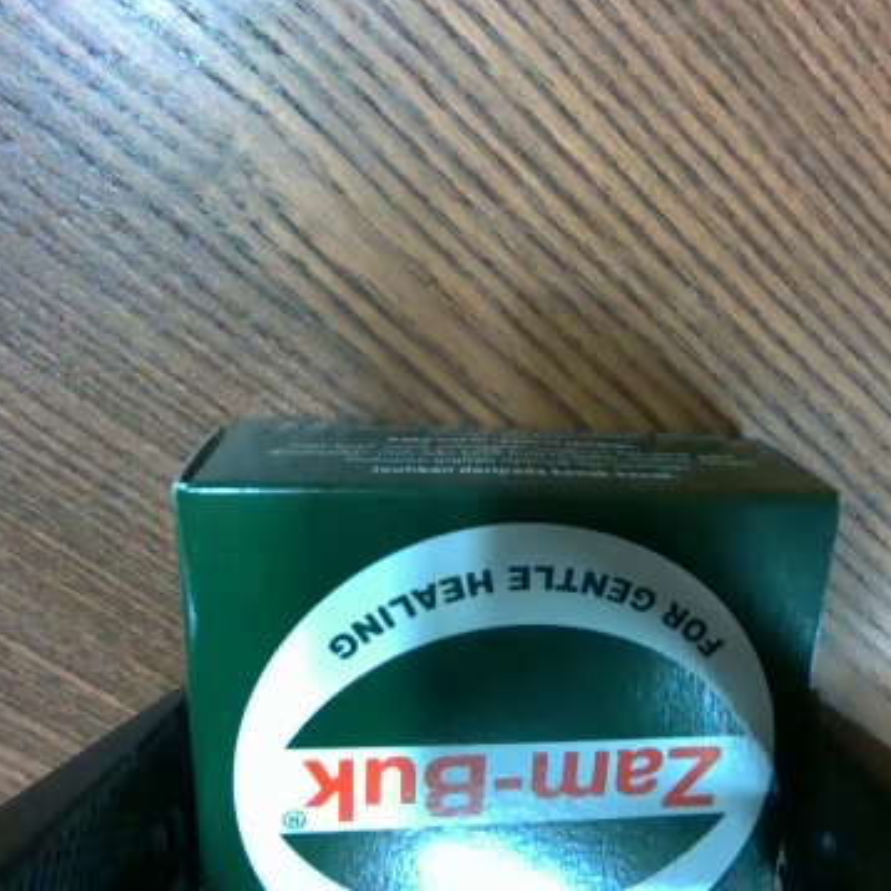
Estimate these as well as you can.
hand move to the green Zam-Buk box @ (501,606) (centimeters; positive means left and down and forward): (-0.1, -2.5, -0.9)
